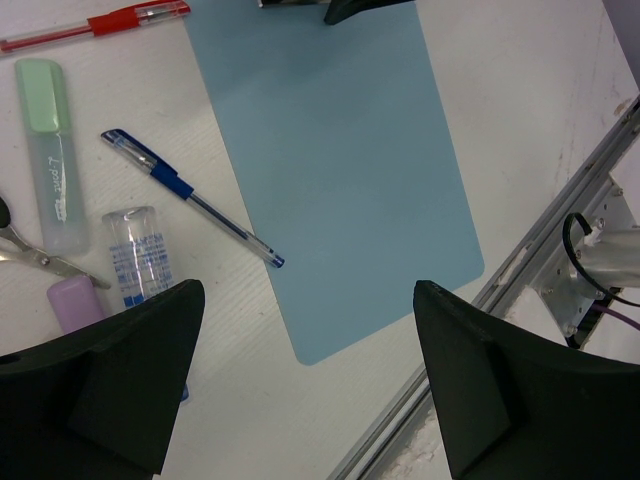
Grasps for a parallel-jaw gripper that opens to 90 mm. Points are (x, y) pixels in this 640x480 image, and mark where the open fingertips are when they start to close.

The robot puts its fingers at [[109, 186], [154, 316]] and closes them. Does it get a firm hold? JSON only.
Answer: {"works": true}

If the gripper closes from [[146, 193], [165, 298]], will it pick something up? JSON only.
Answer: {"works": true}

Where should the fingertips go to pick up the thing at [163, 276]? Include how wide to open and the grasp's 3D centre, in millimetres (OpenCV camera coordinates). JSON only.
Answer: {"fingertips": [[93, 262], [180, 240]], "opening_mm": 54, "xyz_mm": [-120, 4, 254]}

